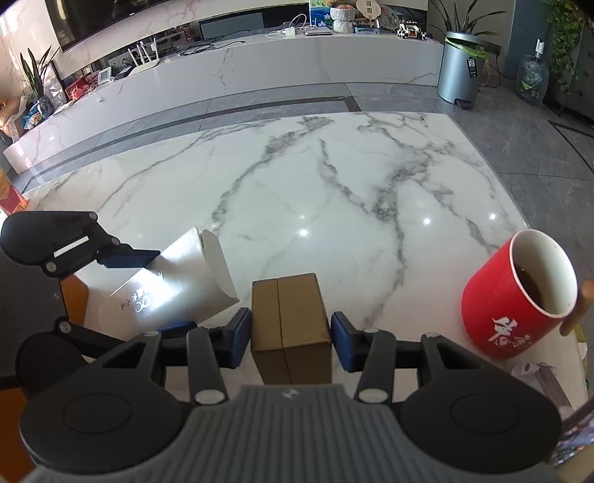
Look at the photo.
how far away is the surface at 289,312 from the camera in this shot ~0.127 m
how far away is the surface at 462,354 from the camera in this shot ~0.070 m
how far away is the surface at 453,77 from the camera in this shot ~1.116 m
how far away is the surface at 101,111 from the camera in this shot ~1.331 m
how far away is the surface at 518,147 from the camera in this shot ~1.020 m
